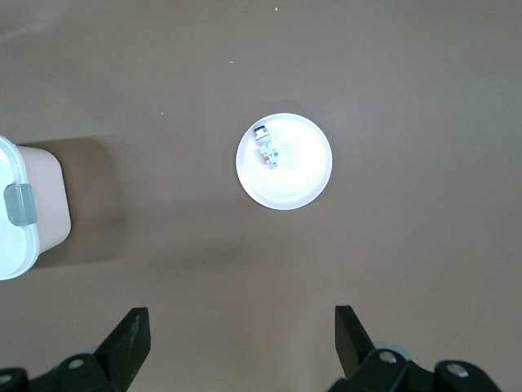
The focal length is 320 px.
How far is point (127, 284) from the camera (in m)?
0.66
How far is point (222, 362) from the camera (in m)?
0.68
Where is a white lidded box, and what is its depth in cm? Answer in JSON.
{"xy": [46, 196], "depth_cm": 55.5}
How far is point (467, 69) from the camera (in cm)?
59.2
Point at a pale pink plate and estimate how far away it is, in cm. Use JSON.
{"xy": [308, 176], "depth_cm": 62.3}
